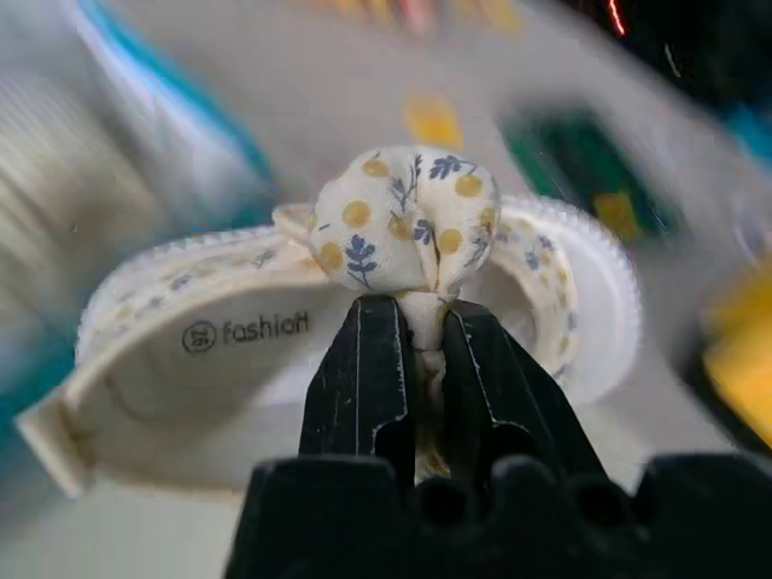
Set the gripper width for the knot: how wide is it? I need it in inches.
1.4 inches

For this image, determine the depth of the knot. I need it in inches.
3.7 inches

